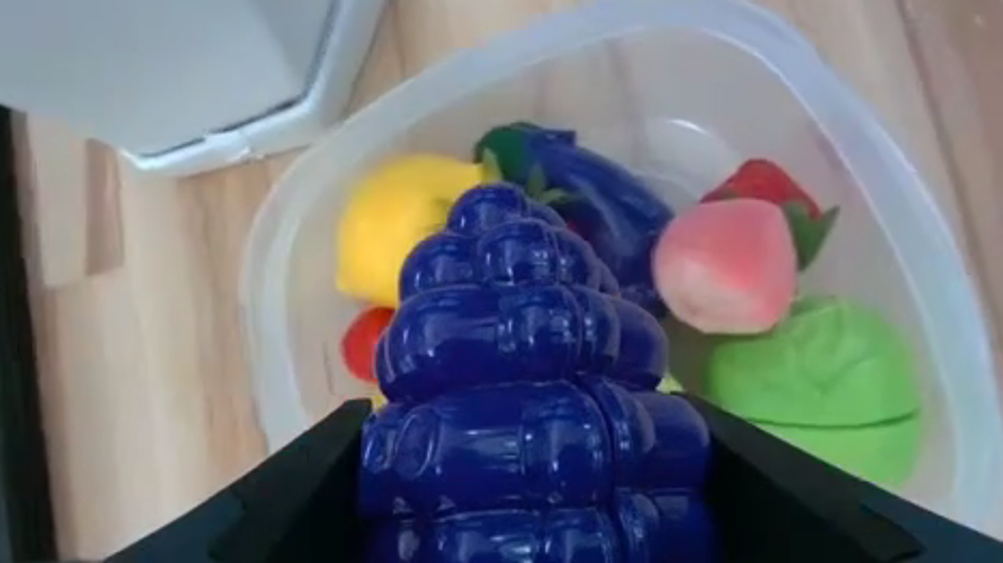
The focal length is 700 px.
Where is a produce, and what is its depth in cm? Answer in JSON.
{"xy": [727, 250], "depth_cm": 15.1}
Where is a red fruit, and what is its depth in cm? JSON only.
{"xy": [759, 181], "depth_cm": 17.5}
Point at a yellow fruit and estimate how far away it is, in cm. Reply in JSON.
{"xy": [406, 194], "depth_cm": 18.6}
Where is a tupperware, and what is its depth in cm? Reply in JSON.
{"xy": [692, 87], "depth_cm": 21.4}
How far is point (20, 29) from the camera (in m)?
0.156
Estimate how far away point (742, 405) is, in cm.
16.3
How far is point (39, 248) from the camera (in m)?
0.284
